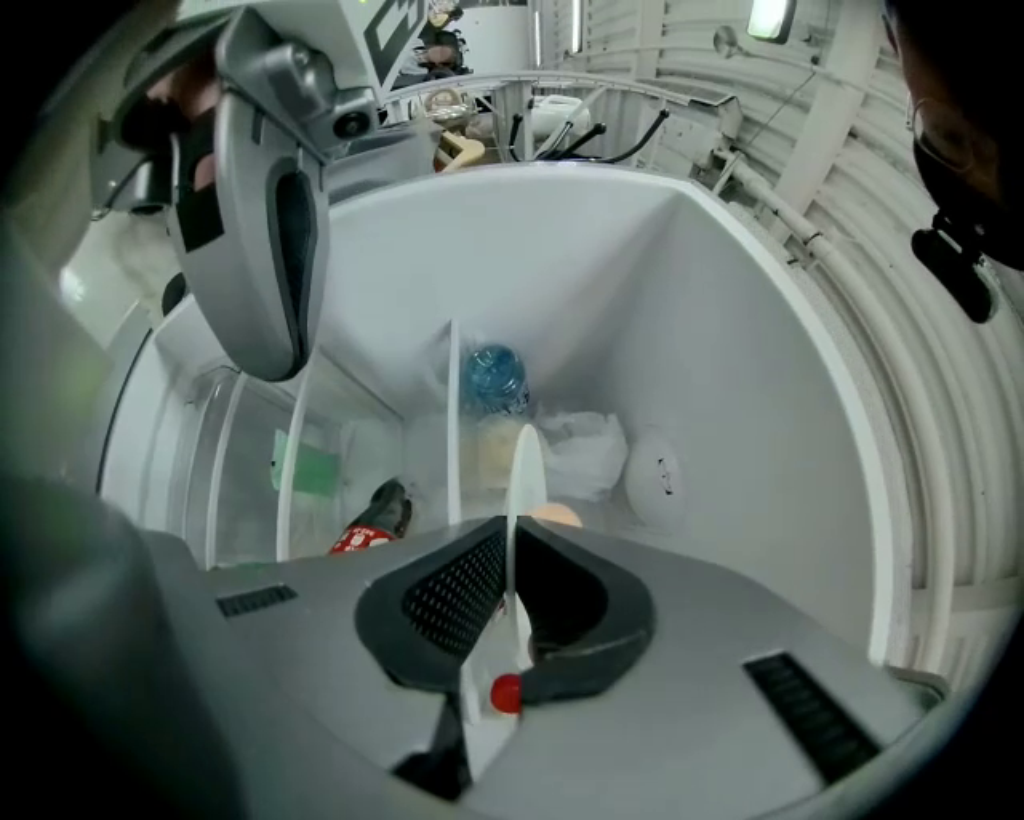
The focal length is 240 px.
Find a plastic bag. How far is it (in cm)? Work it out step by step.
Location: (584, 446)
Edges: (577, 498), (583, 412)
Size in the image = sqrt((583 - 577)**2 + (498 - 412)**2) = 86 px
True size ~ 11.0 cm
Depth = focal length * true size / size in the image = 240 * 11.0 / 86 = 30.7 cm
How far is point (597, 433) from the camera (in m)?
0.285
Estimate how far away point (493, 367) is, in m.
0.274
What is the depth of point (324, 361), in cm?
29.3
